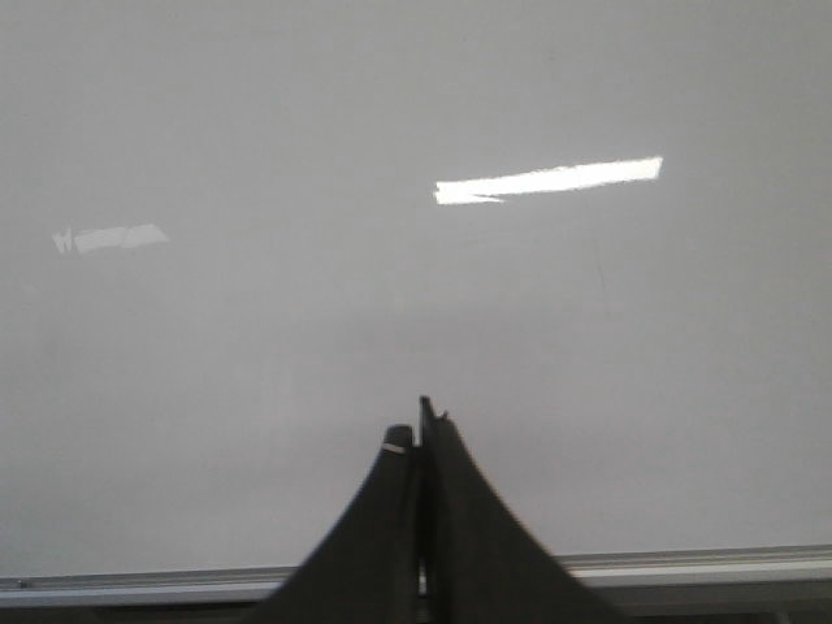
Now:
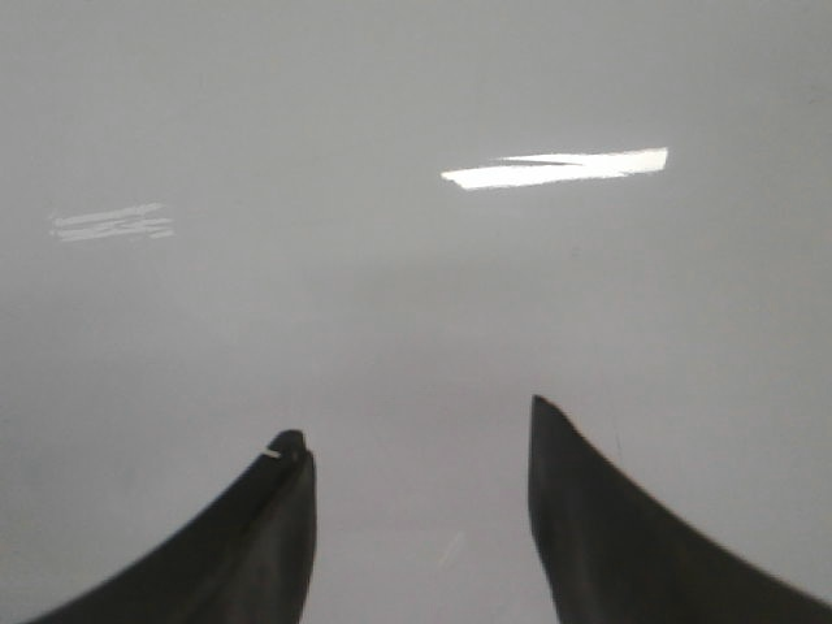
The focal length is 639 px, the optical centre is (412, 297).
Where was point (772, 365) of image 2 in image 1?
[773, 174]
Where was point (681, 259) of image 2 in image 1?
[668, 55]
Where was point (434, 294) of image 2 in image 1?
[393, 111]
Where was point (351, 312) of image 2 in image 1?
[301, 136]
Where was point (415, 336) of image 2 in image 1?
[372, 160]
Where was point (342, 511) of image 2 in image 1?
[293, 368]
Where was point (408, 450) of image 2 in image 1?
[366, 293]
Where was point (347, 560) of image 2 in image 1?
[299, 426]
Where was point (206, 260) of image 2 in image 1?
[139, 84]
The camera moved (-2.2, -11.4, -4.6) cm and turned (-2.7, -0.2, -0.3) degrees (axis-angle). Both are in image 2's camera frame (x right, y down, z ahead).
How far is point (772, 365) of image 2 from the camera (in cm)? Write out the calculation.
In image 1: (773, 174)
Lens distortion: small
Without the rotation = (773, 174) rotated by (2.7, 0.2, 0.3) degrees = (780, 144)
Disparity in y = 144 - 365 = -221 px
Pixels from centre = 144 - 297 = -153 px
Depth = (focal length × move down - pixels from centre × move ahead) / disparity = (639 × (-11.4) - (-153) × (-4.6)) / (-221) = (-7284.6 - 703.8) / (-221) = -7988.4 / (-221) = 36.1 cm
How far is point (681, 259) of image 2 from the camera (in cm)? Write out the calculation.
In image 1: (668, 55)
Lens distortion: small
Without the rotation = (668, 55) rotated by (2.7, 0.2, 0.3) degrees = (677, 21)
Disparity in y = 21 - 259 = -238 px
Pixels from centre = 21 - 297 = -276 px
Depth = (focal length × move down - pixels from centre × move ahead) / disparity = (639 × (-11.4) - (-276) × (-4.6)) / (-238) = (-7284.6 - 1269.6) / (-238) = -8554.2 / (-238) = 35.9 cm
